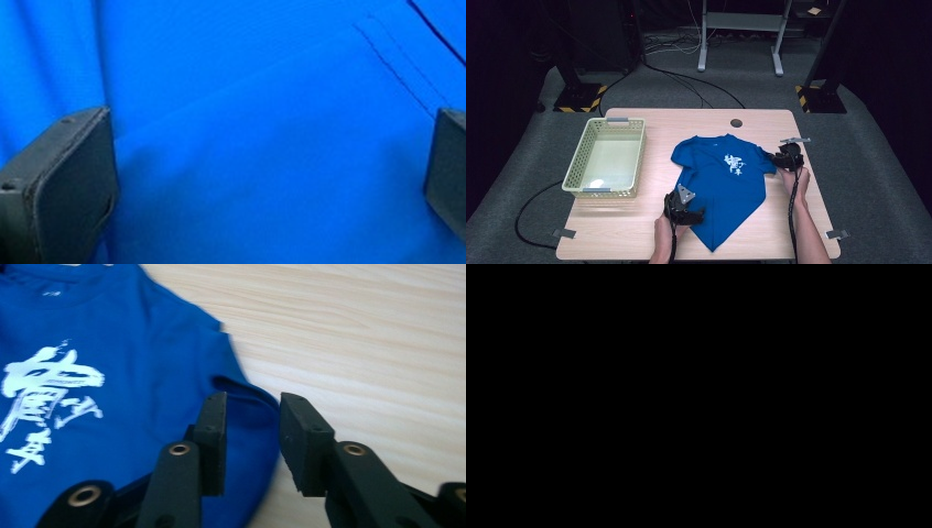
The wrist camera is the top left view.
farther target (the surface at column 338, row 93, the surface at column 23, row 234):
the surface at column 338, row 93
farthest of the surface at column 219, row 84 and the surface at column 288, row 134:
the surface at column 219, row 84
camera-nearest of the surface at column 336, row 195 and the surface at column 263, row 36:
the surface at column 336, row 195
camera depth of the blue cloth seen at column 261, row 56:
15.1 centimeters
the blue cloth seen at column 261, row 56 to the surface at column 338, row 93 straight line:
3.3 centimeters
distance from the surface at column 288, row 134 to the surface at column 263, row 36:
5.2 centimeters
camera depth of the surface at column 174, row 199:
11.1 centimeters
